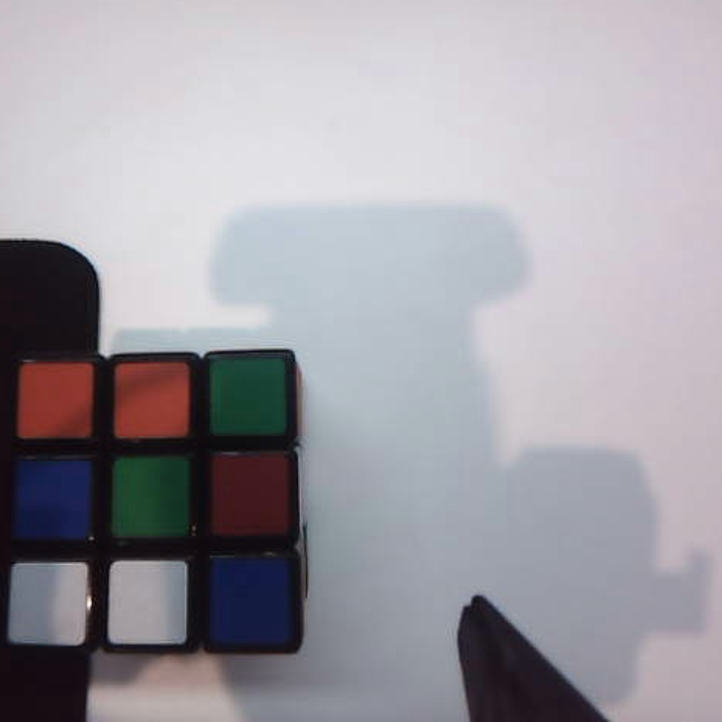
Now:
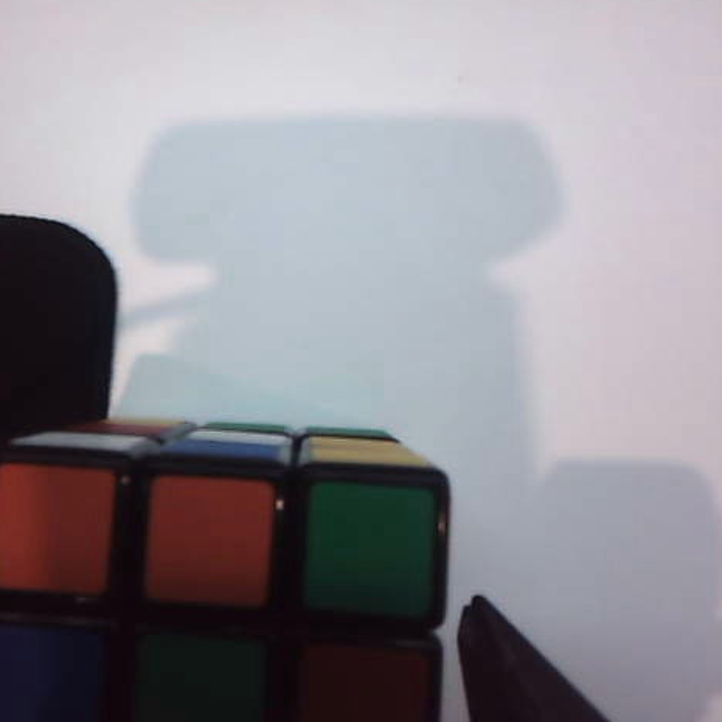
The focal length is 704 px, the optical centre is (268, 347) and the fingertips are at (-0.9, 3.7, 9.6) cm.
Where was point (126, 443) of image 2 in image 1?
[102, 354]
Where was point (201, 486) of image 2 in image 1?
[145, 368]
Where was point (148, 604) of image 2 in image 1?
[115, 442]
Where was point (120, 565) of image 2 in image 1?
[98, 420]
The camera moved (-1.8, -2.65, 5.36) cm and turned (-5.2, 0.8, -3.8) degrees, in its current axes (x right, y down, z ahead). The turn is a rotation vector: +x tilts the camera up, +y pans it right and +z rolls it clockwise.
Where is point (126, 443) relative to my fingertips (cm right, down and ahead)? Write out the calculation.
Same point in image 1: (102, 354)
Lens distortion: small
Corrected for the turn = (102, 354) rotated by (5.2, -0.8, 3.8) degrees = (93, 278)
Disparity in y = 278 - 443 = -165 px
Pixels from centre = 278 - 347 = -69 px
Depth = (focal length * move down - pixels from centre * move ahead) / disparity = (704 * (-2.65) - (-69) * 5.36) / (-165) = (-1865.6 - (-369.84)) / (-165) = -1495.76 / (-165) = 9.1 cm
Right of the camera = (x - centre x) * depth / focal length = (126 - 268) * 9.1 / 704 = -1.8 cm
Down from the camera = (y - centre y) * depth / focal length = (443 - 347) * 9.1 / 704 = 1.2 cm
From the fingertips = (right, down, depth) - fingertips = (-1.8, 1.2, 9.1) - (-0.9, 3.7, 9.6) = (-0.9, -2.5, -0.5) cm
Would closing now pinch that exact spot? no
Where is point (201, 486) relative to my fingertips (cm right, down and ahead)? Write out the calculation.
Same point in image 1: (145, 368)
Lens distortion: small
Corrected for the turn = (145, 368) rotated by (5.2, -0.8, 3.8) degrees = (136, 295)
Disparity in y = 295 - 486 = -191 px
Pixels from centre = 295 - 347 = -52 px
Depth = (focal length * move down - pixels from centre * move ahead) / disparity = (704 * (-2.65) - (-52) * 5.36) / (-191) = (-1865.6 - (-278.72)) / (-191) = -1586.88 / (-191) = 8.3 cm
Right of the camera = (x - centre x) * depth / focal length = (201 - 268) * 8.3 / 704 = -0.8 cm
Down from the camera = (y - centre y) * depth / focal length = (486 - 347) * 8.3 / 704 = 1.6 cm
From the fingertips = (right, down, depth) - fingertips = (-0.8, 1.6, 8.3) - (-0.9, 3.7, 9.6) = (0.1, -2.1, -1.3) cm
Would closing now pinch that exact spot? no
